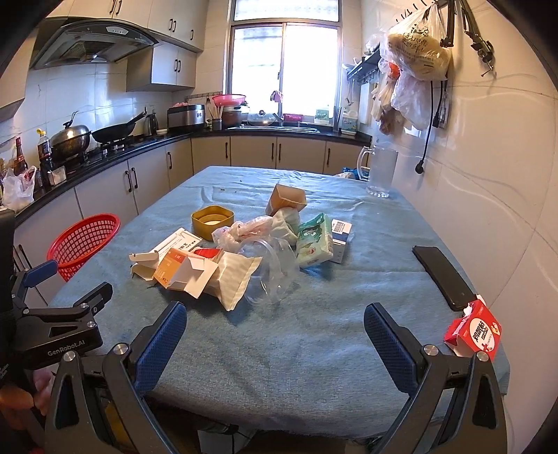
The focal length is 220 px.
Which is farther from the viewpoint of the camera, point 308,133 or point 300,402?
point 308,133

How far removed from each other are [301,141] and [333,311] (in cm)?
150.8

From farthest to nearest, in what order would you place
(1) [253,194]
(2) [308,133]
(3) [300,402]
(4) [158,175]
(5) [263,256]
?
(2) [308,133] > (4) [158,175] > (1) [253,194] > (5) [263,256] > (3) [300,402]

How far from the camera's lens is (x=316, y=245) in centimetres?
28.6

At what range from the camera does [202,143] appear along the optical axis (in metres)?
1.574

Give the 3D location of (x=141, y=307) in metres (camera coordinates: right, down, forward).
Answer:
(-0.163, 0.082, 0.214)

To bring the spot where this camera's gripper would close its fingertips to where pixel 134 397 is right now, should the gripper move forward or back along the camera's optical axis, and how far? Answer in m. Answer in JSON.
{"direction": "back", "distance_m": 0.090}

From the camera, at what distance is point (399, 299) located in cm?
25.3

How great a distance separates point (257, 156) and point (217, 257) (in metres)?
1.520

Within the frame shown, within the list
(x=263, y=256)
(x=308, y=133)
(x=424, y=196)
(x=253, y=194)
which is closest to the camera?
(x=263, y=256)

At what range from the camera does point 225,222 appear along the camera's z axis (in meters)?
0.352

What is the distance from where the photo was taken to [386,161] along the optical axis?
550mm

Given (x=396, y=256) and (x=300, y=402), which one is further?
(x=396, y=256)

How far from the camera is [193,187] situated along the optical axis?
1.823 ft

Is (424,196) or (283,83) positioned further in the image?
(283,83)

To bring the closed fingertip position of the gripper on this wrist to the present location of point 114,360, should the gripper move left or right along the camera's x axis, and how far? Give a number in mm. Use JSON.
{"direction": "left", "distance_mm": 60}

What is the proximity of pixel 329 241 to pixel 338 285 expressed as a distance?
0.203ft

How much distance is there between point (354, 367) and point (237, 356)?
11.5 cm

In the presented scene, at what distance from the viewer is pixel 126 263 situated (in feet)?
0.908

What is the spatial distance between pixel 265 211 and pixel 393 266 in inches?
10.17

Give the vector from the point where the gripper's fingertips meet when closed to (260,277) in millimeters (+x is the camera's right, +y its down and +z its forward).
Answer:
(-19, 9, 133)

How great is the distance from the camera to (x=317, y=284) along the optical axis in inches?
10.98

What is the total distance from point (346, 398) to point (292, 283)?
0.535ft

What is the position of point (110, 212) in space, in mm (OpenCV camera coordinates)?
(-859, -148, 866)

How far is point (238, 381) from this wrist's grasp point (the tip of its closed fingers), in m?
0.100

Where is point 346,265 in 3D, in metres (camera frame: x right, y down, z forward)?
(0.111, 0.038, 0.317)

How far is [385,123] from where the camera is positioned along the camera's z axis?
0.952m
